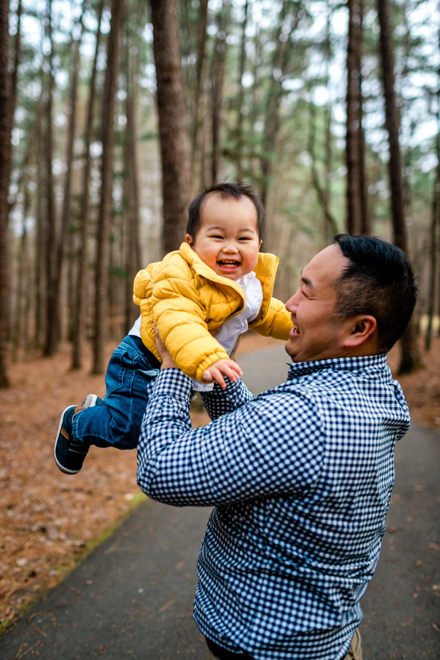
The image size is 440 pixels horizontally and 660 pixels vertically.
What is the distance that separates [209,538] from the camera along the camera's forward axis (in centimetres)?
169

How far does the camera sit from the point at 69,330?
23.1 metres

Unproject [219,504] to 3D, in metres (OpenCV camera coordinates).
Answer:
(0.00, 0.54, 1.42)

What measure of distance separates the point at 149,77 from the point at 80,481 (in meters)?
19.1

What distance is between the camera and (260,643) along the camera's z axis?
56.7 inches

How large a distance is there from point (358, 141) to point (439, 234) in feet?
40.6

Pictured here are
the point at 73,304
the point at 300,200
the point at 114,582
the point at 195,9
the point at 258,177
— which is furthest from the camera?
the point at 300,200

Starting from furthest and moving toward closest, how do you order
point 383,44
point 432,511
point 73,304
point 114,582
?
point 73,304 > point 383,44 > point 432,511 > point 114,582

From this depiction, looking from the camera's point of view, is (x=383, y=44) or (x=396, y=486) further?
(x=383, y=44)

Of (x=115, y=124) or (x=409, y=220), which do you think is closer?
(x=115, y=124)

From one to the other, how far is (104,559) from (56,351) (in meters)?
14.9

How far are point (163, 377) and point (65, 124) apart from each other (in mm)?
31603

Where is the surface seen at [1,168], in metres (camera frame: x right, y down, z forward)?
(-4.01, -2.97, 8.49)

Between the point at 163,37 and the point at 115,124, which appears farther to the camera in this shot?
the point at 115,124

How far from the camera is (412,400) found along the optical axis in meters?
9.73

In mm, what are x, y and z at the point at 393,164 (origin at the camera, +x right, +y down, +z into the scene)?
(3925, -3760, 10500)

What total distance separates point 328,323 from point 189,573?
3.21m

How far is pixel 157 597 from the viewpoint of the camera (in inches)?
141

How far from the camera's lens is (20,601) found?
348 cm

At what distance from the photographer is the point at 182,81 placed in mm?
6648

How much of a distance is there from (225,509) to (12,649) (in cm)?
241

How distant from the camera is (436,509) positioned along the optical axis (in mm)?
5125

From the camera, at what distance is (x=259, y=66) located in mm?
20406
